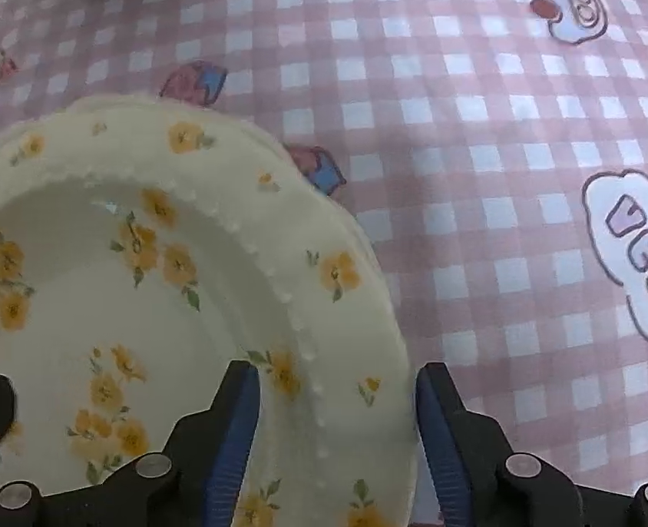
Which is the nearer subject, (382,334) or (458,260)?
(382,334)

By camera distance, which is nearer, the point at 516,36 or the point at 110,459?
the point at 110,459

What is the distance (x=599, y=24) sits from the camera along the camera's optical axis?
196mm

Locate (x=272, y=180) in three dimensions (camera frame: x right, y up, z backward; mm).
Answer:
(-14, 23, -129)

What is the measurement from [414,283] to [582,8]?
0.181 metres

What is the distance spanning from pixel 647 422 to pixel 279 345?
0.149m

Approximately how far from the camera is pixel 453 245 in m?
0.170

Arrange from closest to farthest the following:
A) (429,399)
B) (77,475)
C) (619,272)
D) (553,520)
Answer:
(553,520) < (429,399) < (77,475) < (619,272)

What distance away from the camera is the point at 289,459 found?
0.111 metres

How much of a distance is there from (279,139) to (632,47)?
19.2 cm

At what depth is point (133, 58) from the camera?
201 millimetres

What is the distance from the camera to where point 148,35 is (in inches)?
8.05

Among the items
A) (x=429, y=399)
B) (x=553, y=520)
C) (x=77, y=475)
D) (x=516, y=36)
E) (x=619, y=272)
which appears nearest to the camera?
(x=553, y=520)

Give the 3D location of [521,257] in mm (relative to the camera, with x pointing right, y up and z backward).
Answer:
(74, 2, -167)

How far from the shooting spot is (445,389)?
0.313 ft

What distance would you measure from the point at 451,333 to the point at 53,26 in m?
0.261

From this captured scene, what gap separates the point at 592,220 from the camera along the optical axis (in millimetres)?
169

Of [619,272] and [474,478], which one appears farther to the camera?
[619,272]

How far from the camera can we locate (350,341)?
0.355 feet

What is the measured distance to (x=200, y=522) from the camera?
6.7 centimetres

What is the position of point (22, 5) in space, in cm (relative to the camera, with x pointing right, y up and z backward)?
(-19.3, 16.2, -22.2)

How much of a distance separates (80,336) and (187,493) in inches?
3.44

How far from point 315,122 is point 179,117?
63mm
